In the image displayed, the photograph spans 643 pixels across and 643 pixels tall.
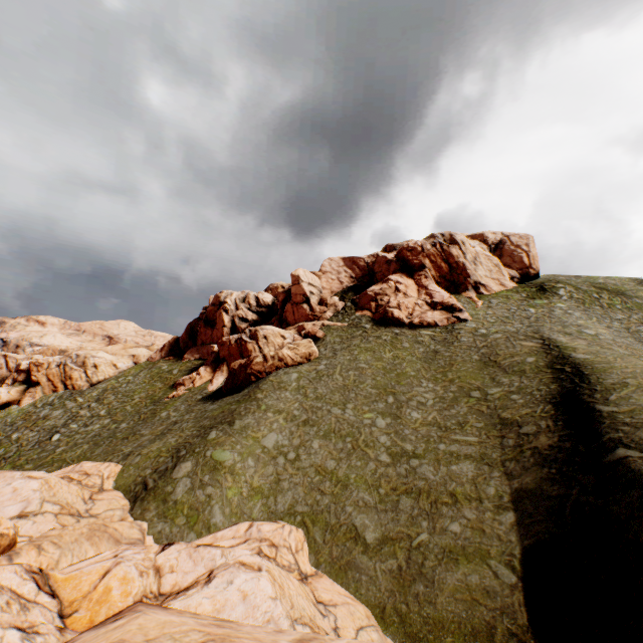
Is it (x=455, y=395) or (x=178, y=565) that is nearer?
(x=178, y=565)

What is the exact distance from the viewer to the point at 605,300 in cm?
4353

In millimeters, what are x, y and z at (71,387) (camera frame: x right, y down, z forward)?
(-38440, 10132, 49500)

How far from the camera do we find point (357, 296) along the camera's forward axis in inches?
1980

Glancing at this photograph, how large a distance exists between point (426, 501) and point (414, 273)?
37.4 m

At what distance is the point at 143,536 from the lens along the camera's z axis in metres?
16.2

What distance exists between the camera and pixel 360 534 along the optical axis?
17.4 m

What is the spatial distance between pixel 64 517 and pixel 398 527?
59.7 ft

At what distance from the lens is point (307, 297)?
5103 centimetres

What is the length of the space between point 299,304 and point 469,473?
35.6 m

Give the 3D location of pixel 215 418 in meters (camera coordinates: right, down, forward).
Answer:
(-9.39, 8.59, 28.47)

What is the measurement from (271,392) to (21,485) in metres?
17.7

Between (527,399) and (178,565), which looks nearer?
(178,565)

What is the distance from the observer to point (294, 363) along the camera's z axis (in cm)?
3575

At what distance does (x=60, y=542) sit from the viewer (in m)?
12.9

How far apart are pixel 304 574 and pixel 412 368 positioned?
71.3 ft

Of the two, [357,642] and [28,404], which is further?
[28,404]

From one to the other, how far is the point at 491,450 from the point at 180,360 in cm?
4766

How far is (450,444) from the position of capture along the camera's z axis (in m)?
22.4

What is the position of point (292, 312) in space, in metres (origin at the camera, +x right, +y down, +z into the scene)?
(-4.56, -1.36, 51.22)

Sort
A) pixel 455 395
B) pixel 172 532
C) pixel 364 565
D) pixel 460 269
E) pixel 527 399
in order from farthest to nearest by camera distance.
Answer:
pixel 460 269
pixel 455 395
pixel 527 399
pixel 172 532
pixel 364 565

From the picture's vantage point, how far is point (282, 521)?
18781 mm

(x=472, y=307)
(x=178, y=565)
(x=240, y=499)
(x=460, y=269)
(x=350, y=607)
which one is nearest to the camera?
(x=178, y=565)
